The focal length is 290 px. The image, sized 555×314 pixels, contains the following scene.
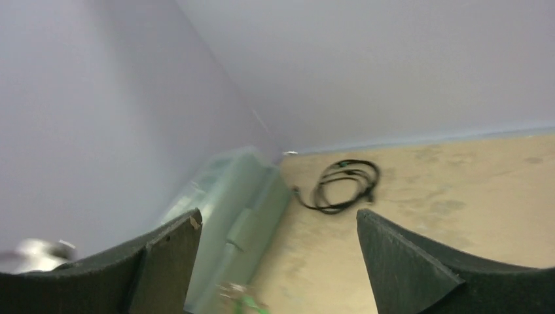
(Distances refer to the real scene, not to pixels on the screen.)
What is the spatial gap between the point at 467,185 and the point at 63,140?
85.6cm

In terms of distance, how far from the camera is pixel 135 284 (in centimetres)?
8.1

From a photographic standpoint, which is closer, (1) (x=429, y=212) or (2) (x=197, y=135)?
(1) (x=429, y=212)

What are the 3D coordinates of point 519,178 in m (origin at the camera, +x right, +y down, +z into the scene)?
(0.433, 0.033, 0.514)

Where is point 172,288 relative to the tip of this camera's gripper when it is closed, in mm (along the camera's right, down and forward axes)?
(-40, 23, -40)

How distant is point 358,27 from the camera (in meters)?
0.62

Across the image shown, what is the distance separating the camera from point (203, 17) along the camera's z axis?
81.1cm

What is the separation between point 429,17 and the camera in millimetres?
540

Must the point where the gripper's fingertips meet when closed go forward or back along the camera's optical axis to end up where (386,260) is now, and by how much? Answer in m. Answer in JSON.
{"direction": "back", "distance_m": 0.040}

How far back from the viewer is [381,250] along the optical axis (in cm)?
11.4

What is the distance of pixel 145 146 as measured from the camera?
0.74 meters

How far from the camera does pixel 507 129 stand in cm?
61.4

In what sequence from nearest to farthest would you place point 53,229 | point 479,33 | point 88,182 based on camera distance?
point 479,33 < point 53,229 < point 88,182

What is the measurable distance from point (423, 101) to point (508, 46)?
0.19 meters

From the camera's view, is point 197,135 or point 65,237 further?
point 197,135

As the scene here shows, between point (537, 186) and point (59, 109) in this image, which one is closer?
point (537, 186)

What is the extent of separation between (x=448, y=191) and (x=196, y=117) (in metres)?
0.69

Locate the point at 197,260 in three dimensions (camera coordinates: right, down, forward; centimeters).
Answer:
(-17.6, 20.7, 58.8)

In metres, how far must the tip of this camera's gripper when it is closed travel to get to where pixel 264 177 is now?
0.62

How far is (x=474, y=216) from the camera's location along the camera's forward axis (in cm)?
50.8

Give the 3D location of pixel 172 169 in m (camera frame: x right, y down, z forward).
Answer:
(-0.306, 0.023, 0.788)

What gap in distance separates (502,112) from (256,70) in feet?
2.07

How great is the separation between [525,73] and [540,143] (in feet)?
0.45

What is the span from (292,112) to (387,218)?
457 millimetres

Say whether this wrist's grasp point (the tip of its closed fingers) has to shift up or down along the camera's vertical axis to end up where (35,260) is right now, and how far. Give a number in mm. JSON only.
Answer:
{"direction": "down", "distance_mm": 59}

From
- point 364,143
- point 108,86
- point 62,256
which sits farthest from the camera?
point 364,143

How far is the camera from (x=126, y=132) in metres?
0.71
